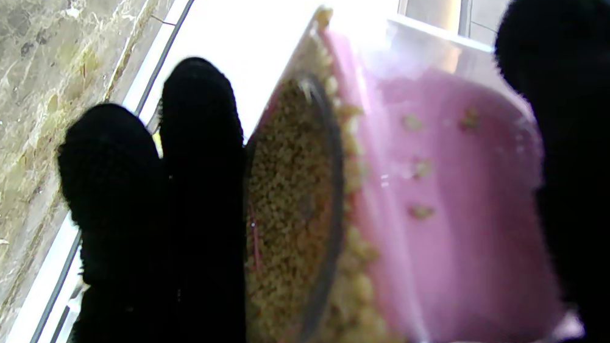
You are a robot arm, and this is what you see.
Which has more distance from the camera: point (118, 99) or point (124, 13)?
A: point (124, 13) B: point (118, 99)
B
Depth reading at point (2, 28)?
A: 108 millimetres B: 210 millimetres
B
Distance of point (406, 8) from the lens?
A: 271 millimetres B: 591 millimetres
B
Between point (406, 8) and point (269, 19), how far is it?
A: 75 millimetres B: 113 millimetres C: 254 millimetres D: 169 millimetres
C
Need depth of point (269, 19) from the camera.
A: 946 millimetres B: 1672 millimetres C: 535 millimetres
C
